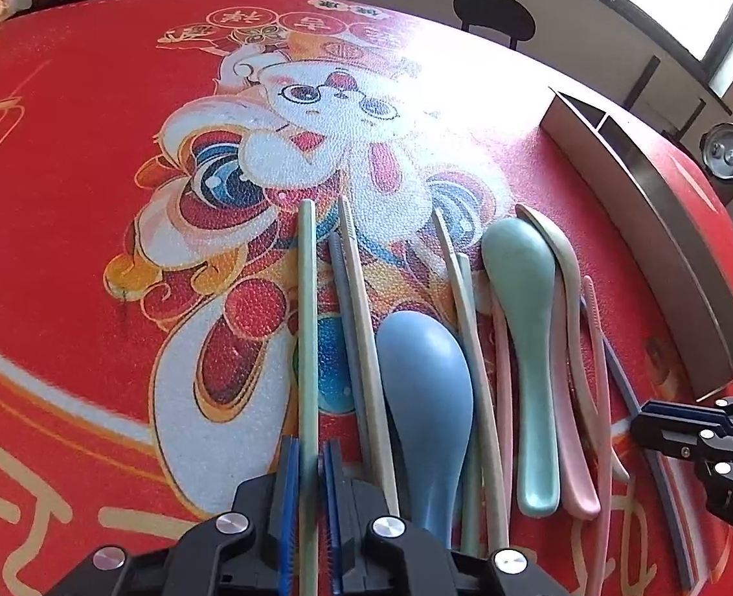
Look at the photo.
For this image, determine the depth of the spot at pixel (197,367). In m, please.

Somewhere near 0.131 m.

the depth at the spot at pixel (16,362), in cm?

Its depth is about 10.9 cm.

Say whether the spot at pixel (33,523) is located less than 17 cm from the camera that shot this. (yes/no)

Yes

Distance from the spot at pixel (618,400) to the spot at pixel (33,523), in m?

Just about 0.265 m.

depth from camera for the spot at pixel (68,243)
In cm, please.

Approximately 14.3 cm.

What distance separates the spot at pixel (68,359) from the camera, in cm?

It's 11.7 cm away.

